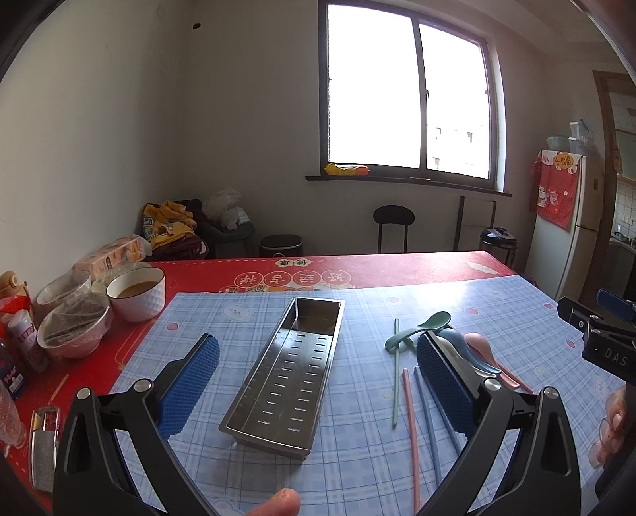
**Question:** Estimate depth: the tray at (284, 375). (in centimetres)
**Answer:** About 31.8 cm from the camera.

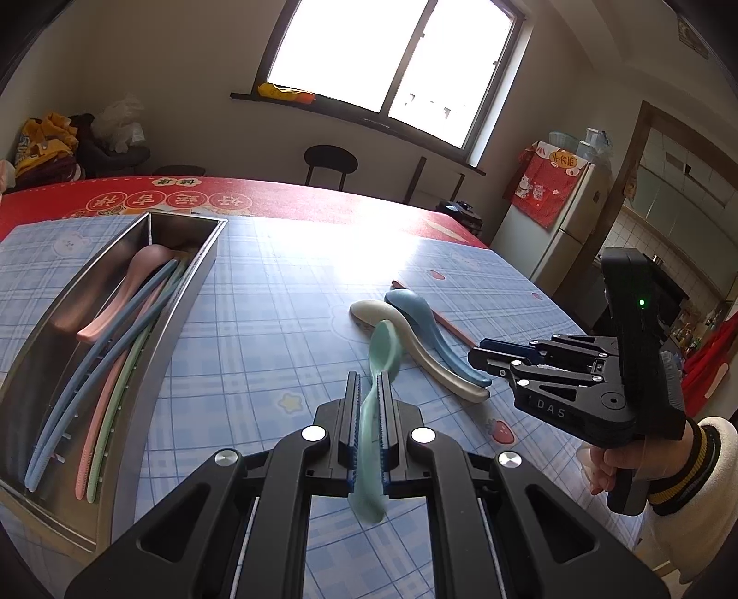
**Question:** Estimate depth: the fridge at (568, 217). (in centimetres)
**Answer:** About 135.0 cm from the camera.

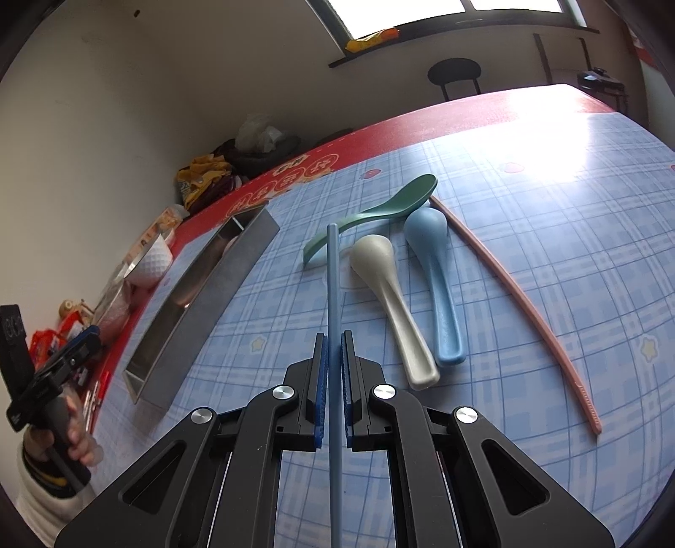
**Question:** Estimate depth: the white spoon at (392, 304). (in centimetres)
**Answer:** About 16.3 cm from the camera.

